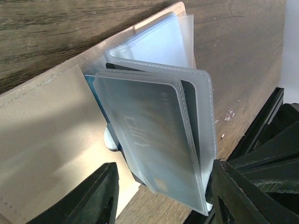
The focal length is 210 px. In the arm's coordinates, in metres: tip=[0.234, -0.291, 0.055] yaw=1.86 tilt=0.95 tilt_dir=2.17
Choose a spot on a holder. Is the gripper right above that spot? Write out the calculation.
Holder: pixel (39, 144)
Spot straight below the gripper: (104, 149)
Offset right in the picture ≈ -0.034 m
Offset up in the picture ≈ 0.014 m
Picture right, in the arm's axes = (cos(yaw), sin(yaw)) = (cos(1.86), sin(1.86)) = (-0.285, 0.958)
Picture up, in the arm's axes = (-sin(yaw), cos(yaw)) = (-0.958, -0.285)
Move = offset right × picture right + offset up × picture up = -0.034 × (-0.285, 0.958) + 0.014 × (-0.958, -0.285) = (-0.004, -0.037) m
Target = tip + move = (0.234, -0.291) + (-0.004, -0.037) = (0.230, -0.328) m
Distance to move = √((-0.004)² + (-0.037)²) = 0.037 m
Lined up (within 0.02 m)? 0.037 ≥ 0.02, so no
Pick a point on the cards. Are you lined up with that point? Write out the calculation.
Cards: pixel (151, 144)
Spot straight below the gripper: (104, 149)
Offset right in the picture ≈ 0.008 m
Offset up in the picture ≈ 0.008 m
Picture right, in the arm's axes = (cos(yaw), sin(yaw)) = (cos(1.86), sin(1.86)) = (-0.285, 0.958)
Picture up, in the arm's axes = (-sin(yaw), cos(yaw)) = (-0.958, -0.285)
Move = offset right × picture right + offset up × picture up = 0.008 × (-0.285, 0.958) + 0.008 × (-0.958, -0.285) = (-0.010, 0.005) m
Target = tip + move = (0.234, -0.291) + (-0.010, 0.005) = (0.224, -0.286) m
Distance to move = √((-0.010)² + 0.005²) = 0.011 m
Lined up (within 0.02 m)? 0.011 < 0.02, so yes
